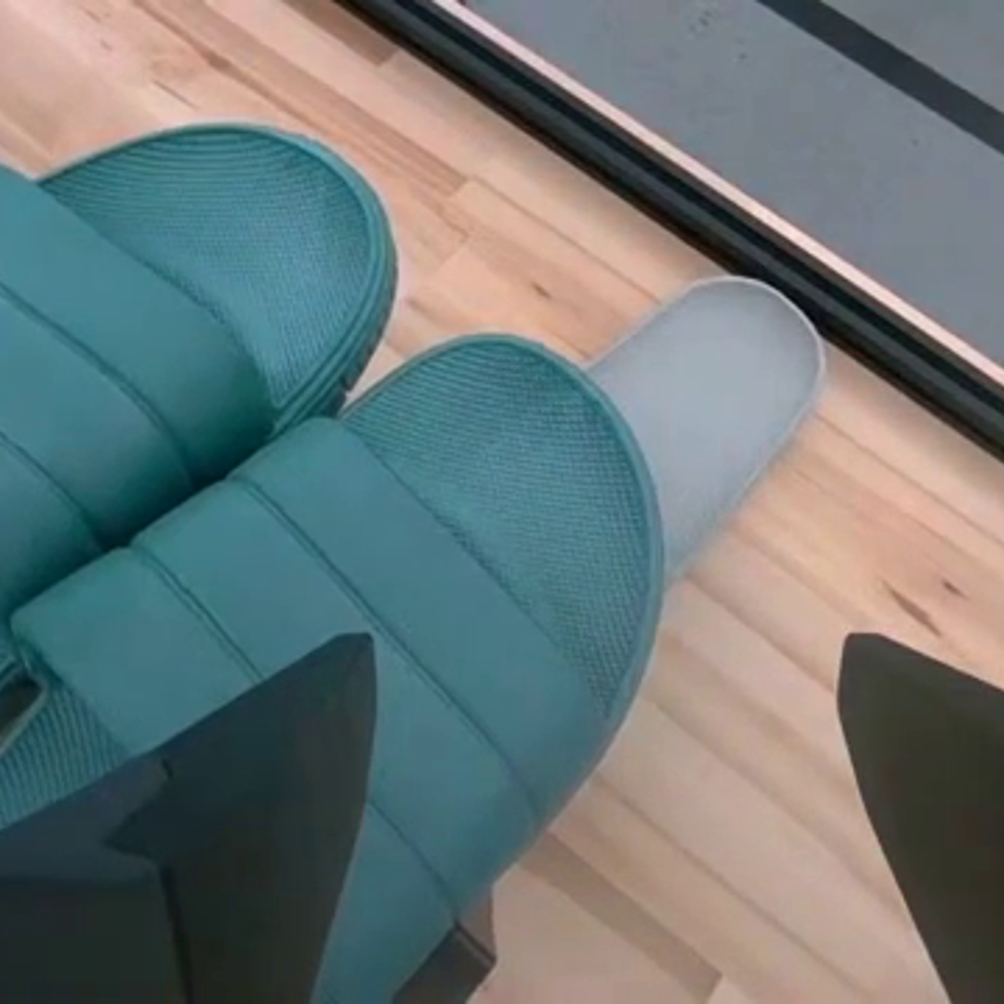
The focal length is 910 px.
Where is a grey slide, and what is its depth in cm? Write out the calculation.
Position in the image: (706, 377)
Edge pixels: (620, 343), (763, 467)
Size in pixels = sqrt((763 - 620)^2 + (467 - 343)^2) = 189 px
Physical size ≈ 8.0 cm
Depth = focal length * physical size / size in pixels = 910 * 8.0 / 189 = 38.5 cm
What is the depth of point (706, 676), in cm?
37.2
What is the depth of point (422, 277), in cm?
42.3
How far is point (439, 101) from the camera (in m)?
0.452
